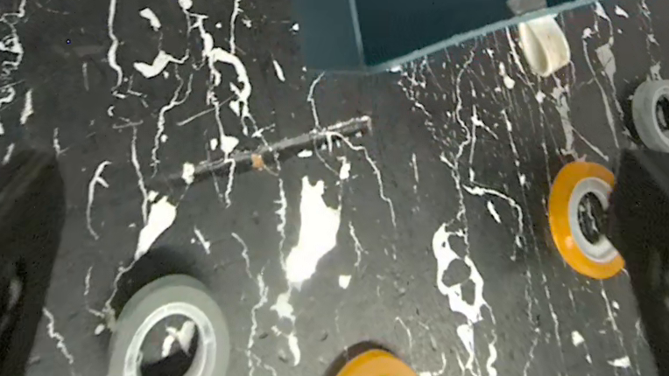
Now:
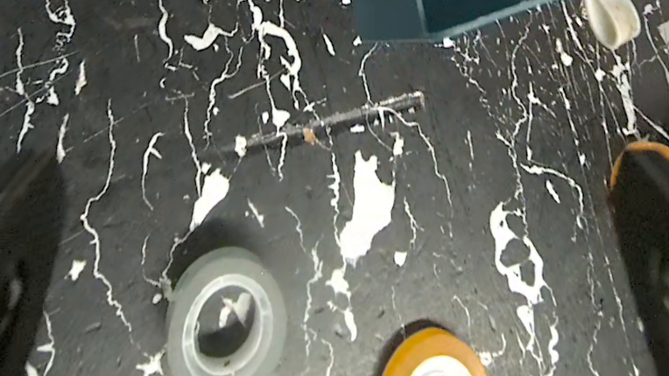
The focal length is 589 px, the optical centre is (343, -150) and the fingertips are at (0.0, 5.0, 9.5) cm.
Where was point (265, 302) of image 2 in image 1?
[209, 330]
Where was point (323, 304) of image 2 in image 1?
[267, 329]
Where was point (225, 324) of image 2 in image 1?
[168, 353]
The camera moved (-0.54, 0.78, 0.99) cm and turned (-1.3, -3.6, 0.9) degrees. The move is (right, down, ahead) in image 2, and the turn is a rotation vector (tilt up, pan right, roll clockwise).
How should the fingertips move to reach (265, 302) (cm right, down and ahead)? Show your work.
Same point in image 1: (209, 330)
Lens distortion: small
Without the rotation = (209, 330) rotated by (1.3, 3.6, -0.9) degrees = (257, 304)
Parallax in x = 257 - 265 = -8 px, too small to triangulate
Depth by eye: about 23.7 cm
Right of the camera: about -3.1 cm
Down from the camera: about 17.1 cm
From the fingertips = (right, down, depth) - fingertips = (-3.1, 17.1, 23.7) - (0.0, 5.0, 9.5) = (-3.1, 12.1, 14.2) cm
Between the fingers? no
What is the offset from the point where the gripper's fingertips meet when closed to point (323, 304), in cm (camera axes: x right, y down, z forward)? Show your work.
Same point in image 1: (267, 329)
Lens distortion: small, but non-square pixels can throw off triangulation
Depth by eye: about 25.7 cm
Right of the camera: about -0.9 cm
Down from the camera: about 18.6 cm
From the fingertips = (right, down, depth) - fingertips = (-0.9, 18.6, 25.7) - (0.0, 5.0, 9.5) = (-0.9, 13.6, 16.2) cm
Between the fingers? no
